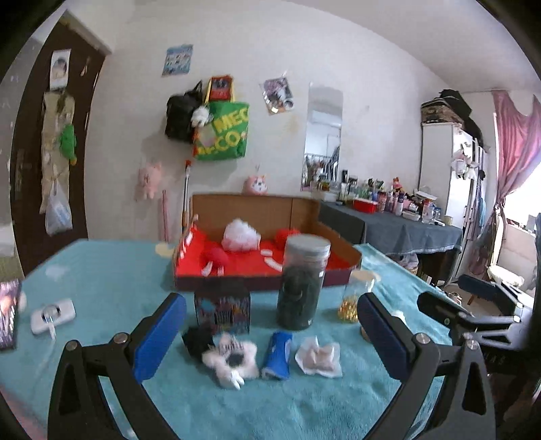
[request] distance from the red-lined cardboard box at (x=243, y=210) to the patterned box at (x=222, y=310)? Tell me briefly.
[reply] About 37.1 centimeters.
[request] distance from the tall dark jar at (x=303, y=281) to the white pom at (x=241, y=235)? Tell me briefly.
[reply] About 28.3 centimeters.
[request] distance from the black-and-white plush at (x=230, y=359) to the blue soft roll at (x=277, y=355)? Tell me briefly.
[reply] About 5.4 centimeters.
[request] distance from point (x=233, y=111) to point (x=415, y=341)? Tell me briefly.
[reply] About 132.1 centimeters.
[request] distance from point (x=228, y=239) to point (x=317, y=114)? Tell me briefly.
[reply] About 133.5 centimeters.
[request] distance from point (x=408, y=234) to point (x=128, y=203)? Tell me briefly.
[reply] About 187.6 centimeters.
[request] Is it the white pom at (x=241, y=235) or point (x=408, y=234) that's farther from the camera? Answer in a sentence.
[reply] I think point (x=408, y=234).
